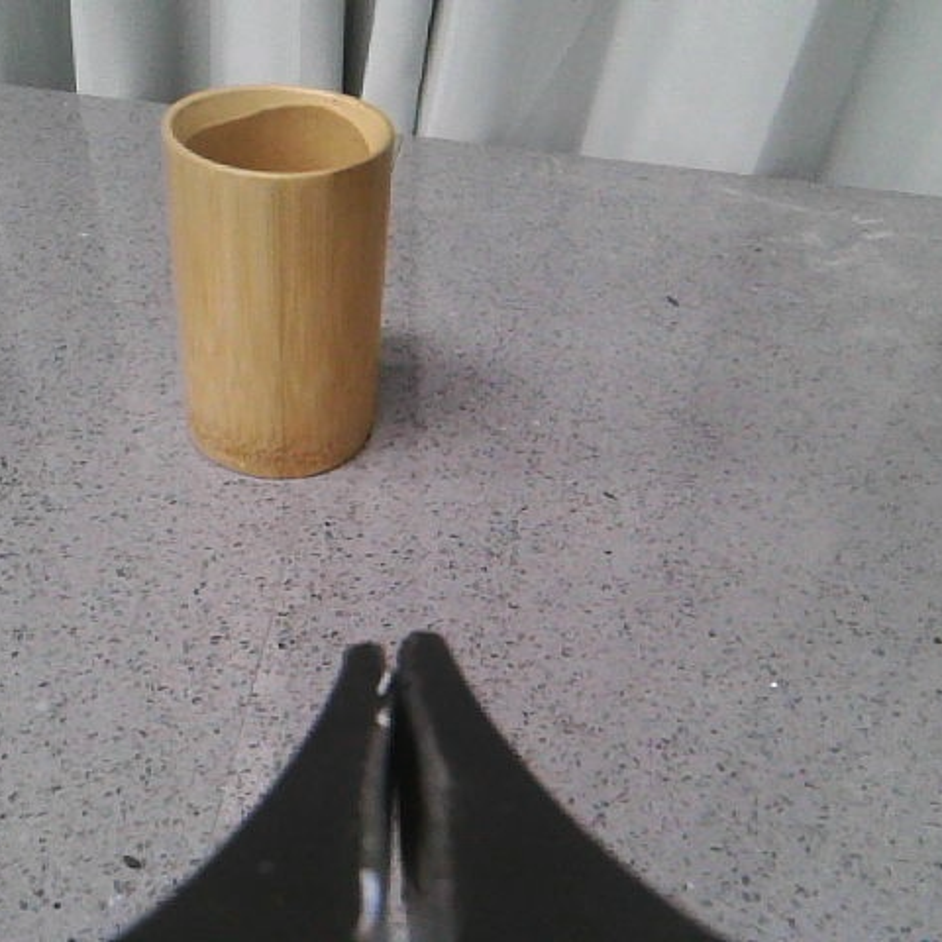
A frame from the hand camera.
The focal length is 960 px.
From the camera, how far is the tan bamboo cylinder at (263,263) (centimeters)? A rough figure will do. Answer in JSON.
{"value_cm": 33}

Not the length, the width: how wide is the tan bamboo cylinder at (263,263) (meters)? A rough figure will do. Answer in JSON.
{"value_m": 0.07}

